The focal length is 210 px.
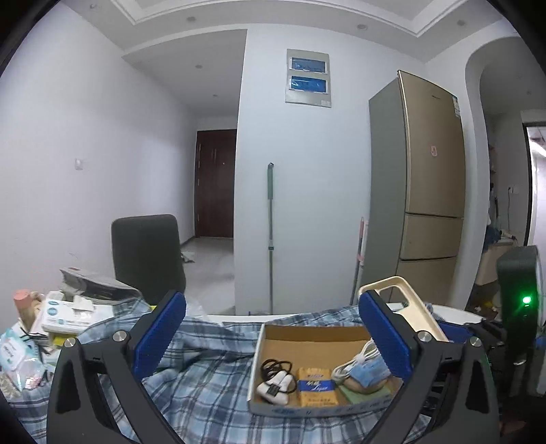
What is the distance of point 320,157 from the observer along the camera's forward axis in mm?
1339

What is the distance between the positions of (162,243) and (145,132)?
1.886m

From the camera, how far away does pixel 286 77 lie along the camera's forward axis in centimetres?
120.9

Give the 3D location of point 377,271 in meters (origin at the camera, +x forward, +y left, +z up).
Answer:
(1.243, -0.691, -0.270)

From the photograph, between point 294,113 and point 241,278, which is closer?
point 294,113

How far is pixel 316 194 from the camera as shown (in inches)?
54.47

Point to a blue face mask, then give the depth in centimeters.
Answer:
(370,372), 22.6 centimeters

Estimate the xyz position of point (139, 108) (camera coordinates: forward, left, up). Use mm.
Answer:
(1702, 1495, 1371)

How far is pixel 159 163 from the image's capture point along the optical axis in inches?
96.45

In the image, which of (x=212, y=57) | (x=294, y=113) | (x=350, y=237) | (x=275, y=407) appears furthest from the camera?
(x=212, y=57)

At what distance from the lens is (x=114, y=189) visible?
158.0cm

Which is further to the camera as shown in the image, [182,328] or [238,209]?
[238,209]

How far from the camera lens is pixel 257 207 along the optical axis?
139.2 centimetres

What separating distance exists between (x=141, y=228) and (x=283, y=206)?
0.894m

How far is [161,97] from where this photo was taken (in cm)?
210.6

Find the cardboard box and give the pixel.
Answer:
(273, 333)

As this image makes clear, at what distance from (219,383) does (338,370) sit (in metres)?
0.189

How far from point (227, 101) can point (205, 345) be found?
11.679 ft

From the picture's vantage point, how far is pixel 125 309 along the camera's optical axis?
1.150 ft
